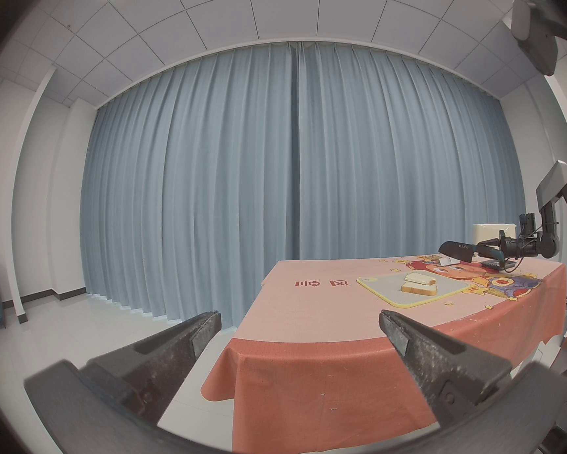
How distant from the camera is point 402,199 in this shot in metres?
1.16

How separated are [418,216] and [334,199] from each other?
73.2 centimetres

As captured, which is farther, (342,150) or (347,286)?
(342,150)

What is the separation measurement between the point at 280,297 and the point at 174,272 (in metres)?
1.40

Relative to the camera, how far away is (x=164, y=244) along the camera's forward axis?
4.471 feet

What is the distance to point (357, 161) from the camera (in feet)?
3.97

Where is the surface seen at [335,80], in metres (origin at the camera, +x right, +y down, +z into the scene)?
(0.463, -1.353, 1.231)

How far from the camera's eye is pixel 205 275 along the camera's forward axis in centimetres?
134.7

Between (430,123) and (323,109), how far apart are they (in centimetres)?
104.7

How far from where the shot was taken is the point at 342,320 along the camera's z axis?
242 mm

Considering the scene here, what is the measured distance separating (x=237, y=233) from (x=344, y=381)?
1.23 meters

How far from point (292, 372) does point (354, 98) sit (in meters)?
1.78

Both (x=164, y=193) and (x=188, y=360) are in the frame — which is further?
(x=164, y=193)

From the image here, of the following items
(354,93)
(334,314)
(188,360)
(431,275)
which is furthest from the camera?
(354,93)

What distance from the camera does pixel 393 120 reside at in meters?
1.16

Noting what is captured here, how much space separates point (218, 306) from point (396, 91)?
2563mm

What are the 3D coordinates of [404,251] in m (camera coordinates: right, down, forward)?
(0.976, 0.198, 1.176)

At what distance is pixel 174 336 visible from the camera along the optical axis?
0.06 m

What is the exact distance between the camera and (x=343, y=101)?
121.8 centimetres

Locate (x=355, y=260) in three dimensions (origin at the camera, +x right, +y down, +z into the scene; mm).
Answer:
(309, 146, 690)

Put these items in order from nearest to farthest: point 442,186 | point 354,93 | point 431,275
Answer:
point 431,275 < point 442,186 < point 354,93

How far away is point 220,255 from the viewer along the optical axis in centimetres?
133.4

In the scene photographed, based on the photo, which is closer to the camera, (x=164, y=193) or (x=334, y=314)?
(x=334, y=314)
